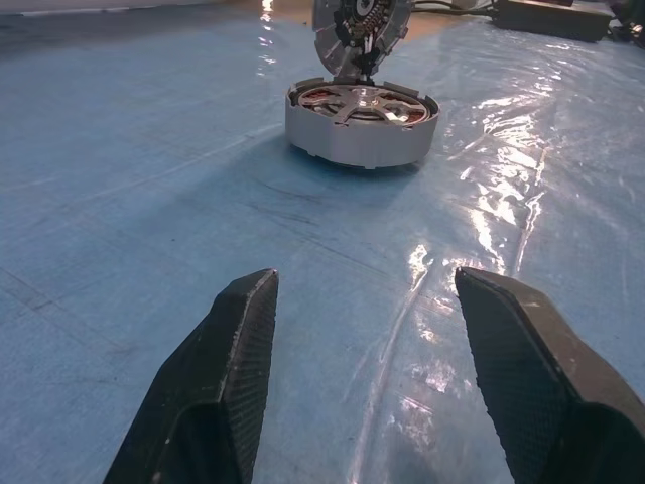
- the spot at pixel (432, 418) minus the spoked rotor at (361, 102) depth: -12.0 centimeters
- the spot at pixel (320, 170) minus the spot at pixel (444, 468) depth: 12.8 centimeters
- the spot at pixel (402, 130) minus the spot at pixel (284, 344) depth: 8.3 centimeters
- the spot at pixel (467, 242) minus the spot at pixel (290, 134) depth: -5.2 centimeters
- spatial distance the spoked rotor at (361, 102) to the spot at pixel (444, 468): 19.4 centimeters
